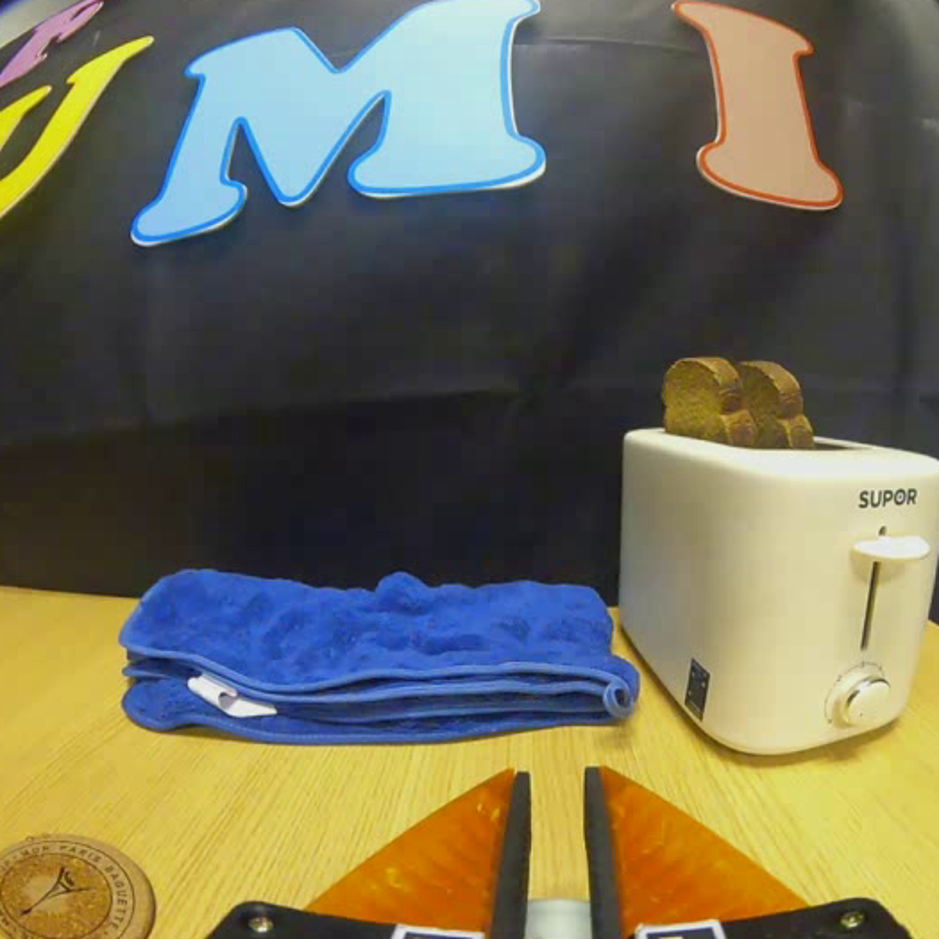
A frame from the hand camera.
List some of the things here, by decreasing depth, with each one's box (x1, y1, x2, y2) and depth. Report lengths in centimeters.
- toast slice: [662, 356, 757, 447]; 32.0 cm
- blue towel: [120, 571, 639, 744]; 31.0 cm
- toast slice: [737, 361, 814, 449]; 30.6 cm

